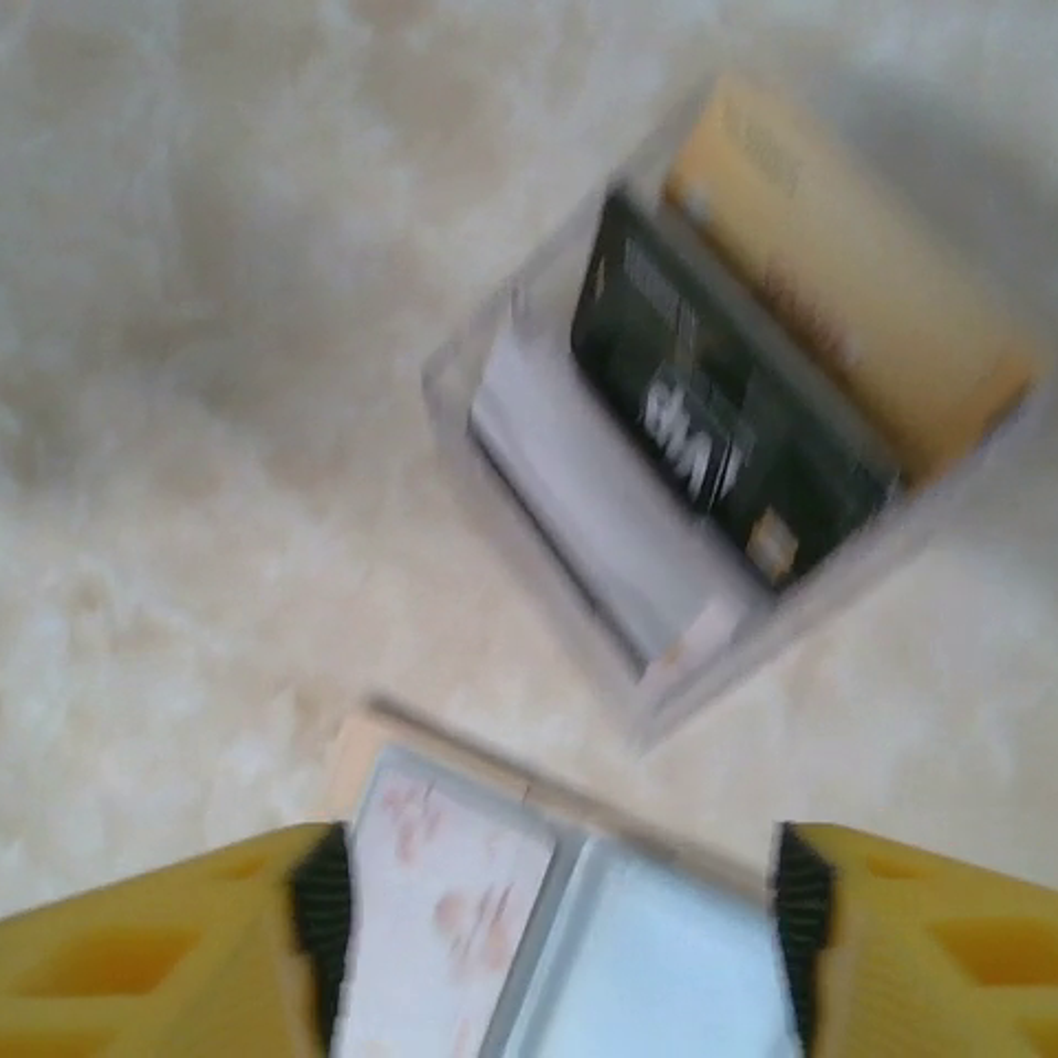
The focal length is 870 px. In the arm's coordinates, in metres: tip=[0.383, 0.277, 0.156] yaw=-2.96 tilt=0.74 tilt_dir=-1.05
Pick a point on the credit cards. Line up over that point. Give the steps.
Credit cards: at (728, 441)
Spot straight below the gripper: (721, 798)
Gap right in the picture: about 0.011 m
Gap up in the picture: about 0.079 m
Picture right, in the arm's axes = (cos(yaw), sin(yaw)) = (cos(-2.96), sin(-2.96)) = (-0.984, -0.181)
Picture up, in the arm's axes = (-sin(yaw), cos(yaw)) = (0.181, -0.984)
Move = gap right * picture right + gap up * picture up = 0.011 * (-0.984, -0.181) + 0.079 * (0.181, -0.984) = (0.003, -0.080) m
Goal = tip + move = (0.383, 0.277) + (0.003, -0.080) = (0.386, 0.197) m
Distance to move = sqrt(0.003^2 + (-0.080)^2) = 0.080 m
Lined up before moving (within 0.02 m)? 0.080 >= 0.02, so no
